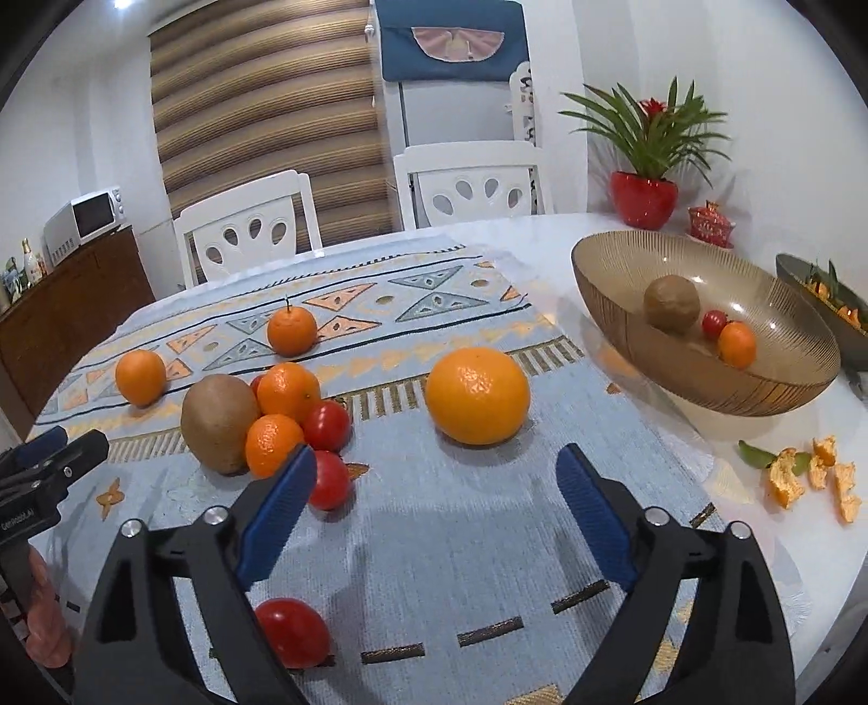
Is the large orange @ [477, 390] or the red plant pot @ [643, 202] the nearer one? Tell me briefly.
Looks like the large orange.
Any idea how wide the large orange @ [477, 390] is, in centimeters? Tell me briefly.
roughly 5.5 centimetres
